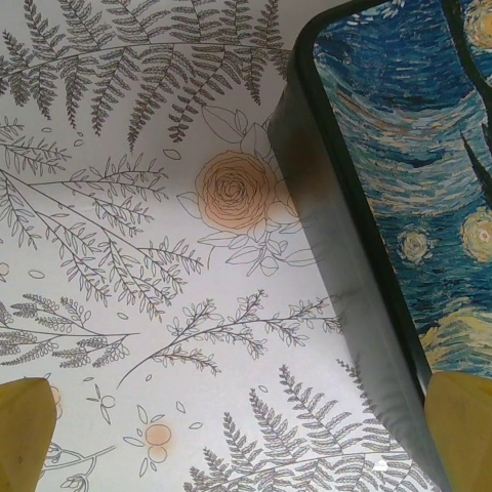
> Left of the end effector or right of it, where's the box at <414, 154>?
Right.
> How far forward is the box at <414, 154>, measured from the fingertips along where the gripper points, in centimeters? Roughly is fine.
5 cm.
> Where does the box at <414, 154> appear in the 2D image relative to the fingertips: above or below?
Above.
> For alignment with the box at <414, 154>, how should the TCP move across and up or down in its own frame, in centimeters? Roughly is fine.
5 cm right, then 5 cm up.
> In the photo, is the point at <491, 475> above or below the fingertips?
Below.
